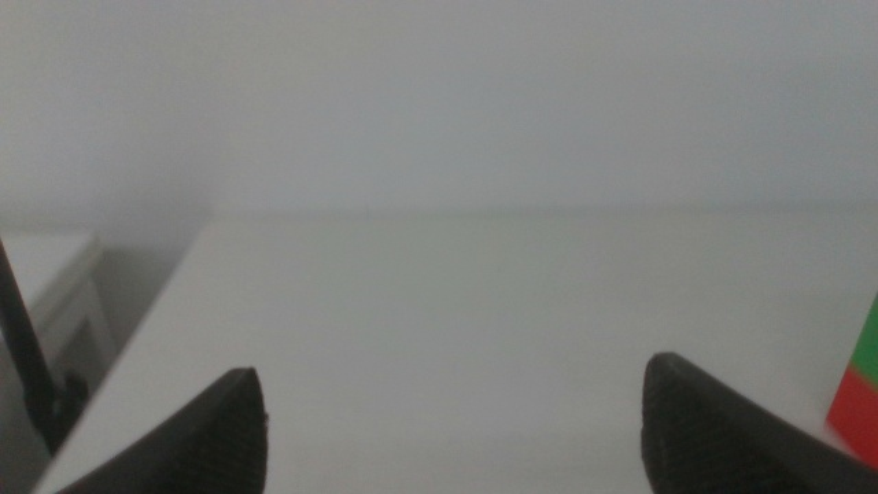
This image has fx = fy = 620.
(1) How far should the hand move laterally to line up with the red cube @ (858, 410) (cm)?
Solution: 24 cm to the right
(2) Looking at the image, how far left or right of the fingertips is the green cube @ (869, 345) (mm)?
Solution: 240 mm to the right
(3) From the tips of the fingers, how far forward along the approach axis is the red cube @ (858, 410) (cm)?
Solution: 21 cm
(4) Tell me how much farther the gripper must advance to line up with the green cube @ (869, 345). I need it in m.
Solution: 0.21 m
